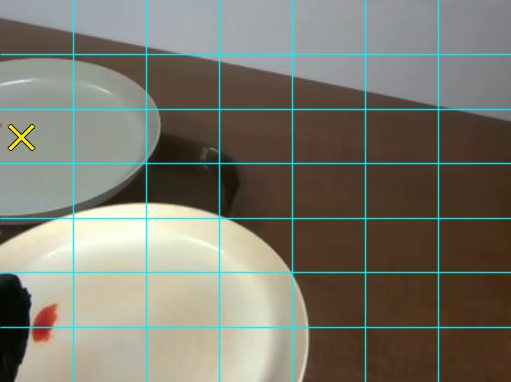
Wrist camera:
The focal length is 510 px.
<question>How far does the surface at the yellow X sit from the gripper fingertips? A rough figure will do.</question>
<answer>364 mm.</answer>
